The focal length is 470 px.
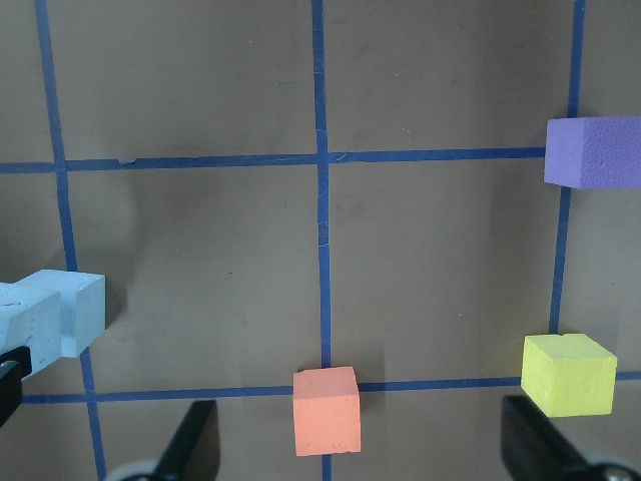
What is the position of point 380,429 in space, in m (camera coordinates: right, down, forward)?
(0.062, 0.205, 0.505)

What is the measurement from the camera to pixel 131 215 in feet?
1.475

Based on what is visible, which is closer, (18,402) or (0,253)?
(18,402)

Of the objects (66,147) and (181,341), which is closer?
(66,147)

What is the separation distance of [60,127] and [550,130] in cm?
45.7

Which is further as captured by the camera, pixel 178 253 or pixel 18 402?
pixel 178 253

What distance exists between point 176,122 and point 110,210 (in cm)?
10.7

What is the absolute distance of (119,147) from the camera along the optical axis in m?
0.436

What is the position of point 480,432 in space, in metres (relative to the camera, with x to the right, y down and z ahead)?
(0.173, 0.210, 0.510)

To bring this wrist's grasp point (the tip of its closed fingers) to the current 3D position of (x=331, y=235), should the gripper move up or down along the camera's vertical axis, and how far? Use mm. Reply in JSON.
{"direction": "up", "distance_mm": 62}

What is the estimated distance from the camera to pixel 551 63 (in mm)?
432

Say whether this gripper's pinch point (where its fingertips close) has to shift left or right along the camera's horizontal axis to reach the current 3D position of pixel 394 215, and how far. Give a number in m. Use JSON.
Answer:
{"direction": "right", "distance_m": 0.058}

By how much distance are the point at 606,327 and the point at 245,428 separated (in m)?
0.397

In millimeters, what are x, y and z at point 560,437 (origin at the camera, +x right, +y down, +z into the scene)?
(61, 50, 119)

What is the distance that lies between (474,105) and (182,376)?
0.397m

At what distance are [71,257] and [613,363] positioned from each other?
20.70 inches

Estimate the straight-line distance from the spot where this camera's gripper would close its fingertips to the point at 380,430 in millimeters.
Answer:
380

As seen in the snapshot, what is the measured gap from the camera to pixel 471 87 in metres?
0.434

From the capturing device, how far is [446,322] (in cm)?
48.2

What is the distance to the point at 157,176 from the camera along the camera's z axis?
1.452ft

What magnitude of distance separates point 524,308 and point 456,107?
0.216m

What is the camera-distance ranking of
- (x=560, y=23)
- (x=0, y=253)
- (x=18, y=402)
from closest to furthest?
(x=18, y=402), (x=560, y=23), (x=0, y=253)

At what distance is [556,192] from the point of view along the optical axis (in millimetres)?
457

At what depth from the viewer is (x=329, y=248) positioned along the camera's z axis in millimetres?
462

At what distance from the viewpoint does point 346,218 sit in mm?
456

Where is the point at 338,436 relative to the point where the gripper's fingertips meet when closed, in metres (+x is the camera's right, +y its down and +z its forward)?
(0.003, 0.126, 0.276)

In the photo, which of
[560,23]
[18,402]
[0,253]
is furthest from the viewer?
[0,253]
